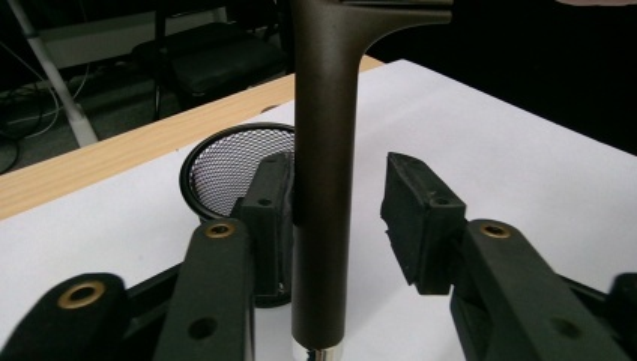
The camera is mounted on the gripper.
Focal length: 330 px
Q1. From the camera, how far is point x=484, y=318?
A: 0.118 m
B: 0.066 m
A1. B

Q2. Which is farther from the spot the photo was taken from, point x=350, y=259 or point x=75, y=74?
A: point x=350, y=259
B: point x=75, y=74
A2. B

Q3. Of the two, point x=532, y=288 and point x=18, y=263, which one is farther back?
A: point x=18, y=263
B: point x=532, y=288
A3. A

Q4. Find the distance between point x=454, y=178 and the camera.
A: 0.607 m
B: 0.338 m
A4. B

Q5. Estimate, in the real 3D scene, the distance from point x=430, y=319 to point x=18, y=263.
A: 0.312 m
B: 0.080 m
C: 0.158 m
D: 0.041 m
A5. A

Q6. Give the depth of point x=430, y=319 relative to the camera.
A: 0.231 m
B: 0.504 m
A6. A

